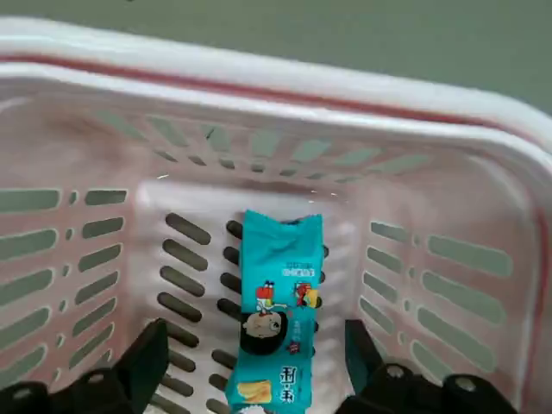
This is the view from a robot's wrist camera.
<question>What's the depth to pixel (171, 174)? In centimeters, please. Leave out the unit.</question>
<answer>22</answer>
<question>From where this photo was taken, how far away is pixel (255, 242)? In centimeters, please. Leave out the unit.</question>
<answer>20</answer>
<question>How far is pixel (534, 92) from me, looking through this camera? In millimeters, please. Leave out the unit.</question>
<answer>241</answer>
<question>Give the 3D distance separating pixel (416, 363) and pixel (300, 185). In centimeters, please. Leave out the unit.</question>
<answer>12</answer>
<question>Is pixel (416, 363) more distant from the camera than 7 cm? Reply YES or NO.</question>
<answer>YES</answer>
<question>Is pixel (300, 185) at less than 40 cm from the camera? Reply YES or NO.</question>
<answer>YES</answer>
